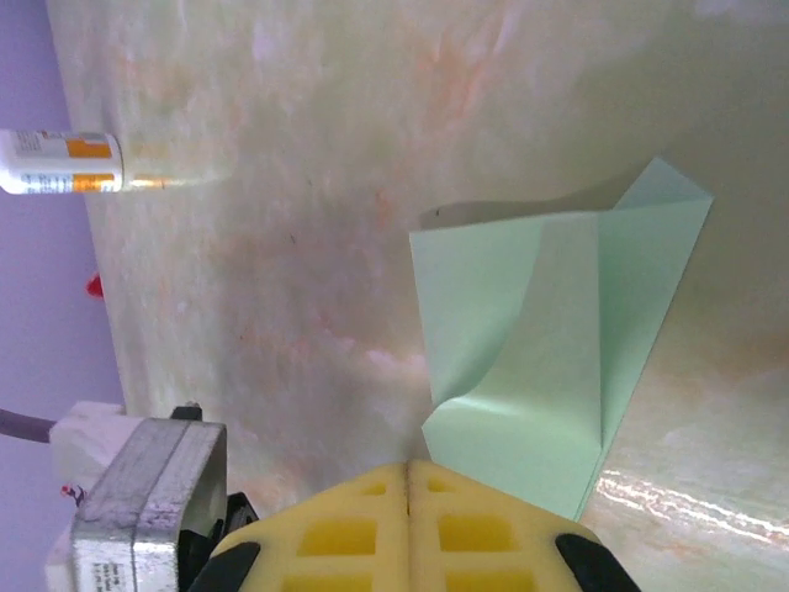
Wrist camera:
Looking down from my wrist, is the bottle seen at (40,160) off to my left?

yep

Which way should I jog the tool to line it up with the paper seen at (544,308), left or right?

For the paper seen at (544,308), it's right.

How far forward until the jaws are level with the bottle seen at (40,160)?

The bottle seen at (40,160): 32.3 cm.

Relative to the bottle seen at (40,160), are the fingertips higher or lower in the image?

The fingertips are lower in the image.

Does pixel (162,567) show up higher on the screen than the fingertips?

Nope.

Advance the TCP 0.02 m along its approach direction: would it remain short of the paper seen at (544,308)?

yep

